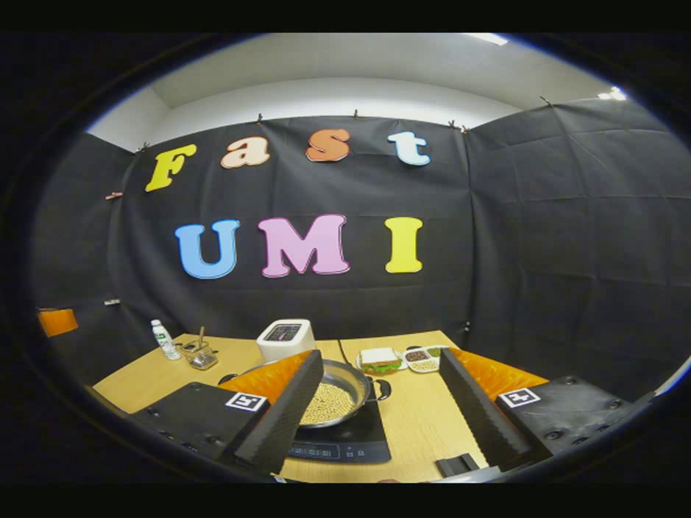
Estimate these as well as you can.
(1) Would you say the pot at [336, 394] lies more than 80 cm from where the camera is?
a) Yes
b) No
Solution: b
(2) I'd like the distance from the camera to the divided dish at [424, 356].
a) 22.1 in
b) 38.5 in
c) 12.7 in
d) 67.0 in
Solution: a
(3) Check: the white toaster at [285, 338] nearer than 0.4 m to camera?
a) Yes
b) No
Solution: b
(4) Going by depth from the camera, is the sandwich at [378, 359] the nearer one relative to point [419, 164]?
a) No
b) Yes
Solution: b
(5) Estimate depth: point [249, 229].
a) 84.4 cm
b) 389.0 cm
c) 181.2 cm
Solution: a
